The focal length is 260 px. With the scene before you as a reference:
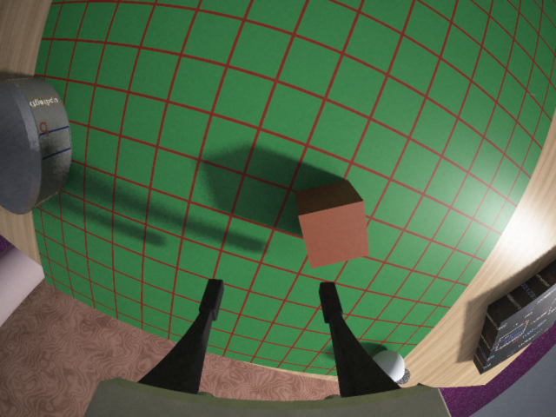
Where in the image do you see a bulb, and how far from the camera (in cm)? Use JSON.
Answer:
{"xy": [393, 366], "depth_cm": 16.9}

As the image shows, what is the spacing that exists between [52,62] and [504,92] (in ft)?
0.915

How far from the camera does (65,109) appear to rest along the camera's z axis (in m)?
0.113

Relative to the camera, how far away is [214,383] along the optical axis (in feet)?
1.544

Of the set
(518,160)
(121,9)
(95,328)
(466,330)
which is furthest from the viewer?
(95,328)

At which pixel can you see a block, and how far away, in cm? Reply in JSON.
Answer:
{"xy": [333, 223], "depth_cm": 11.0}

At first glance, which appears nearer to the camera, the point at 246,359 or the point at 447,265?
the point at 447,265

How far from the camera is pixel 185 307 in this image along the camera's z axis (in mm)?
172

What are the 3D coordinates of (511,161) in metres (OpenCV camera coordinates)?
(0.156, -0.032, 0.123)

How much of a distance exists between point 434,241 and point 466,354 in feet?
0.661

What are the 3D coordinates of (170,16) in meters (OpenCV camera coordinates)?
(-0.053, -0.095, 0.097)

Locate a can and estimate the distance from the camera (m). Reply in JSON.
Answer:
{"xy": [32, 143], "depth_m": 0.088}

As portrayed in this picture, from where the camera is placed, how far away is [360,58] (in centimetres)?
10.6

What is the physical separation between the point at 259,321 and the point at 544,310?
0.990 ft

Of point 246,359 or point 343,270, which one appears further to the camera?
point 246,359

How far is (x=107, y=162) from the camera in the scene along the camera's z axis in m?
0.128

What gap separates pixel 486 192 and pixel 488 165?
0.019 meters

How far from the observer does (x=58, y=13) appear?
8.6 cm

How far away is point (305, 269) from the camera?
0.155 metres

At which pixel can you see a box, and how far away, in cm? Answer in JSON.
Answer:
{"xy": [517, 319], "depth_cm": 15.7}

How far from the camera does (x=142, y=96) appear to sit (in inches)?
4.48
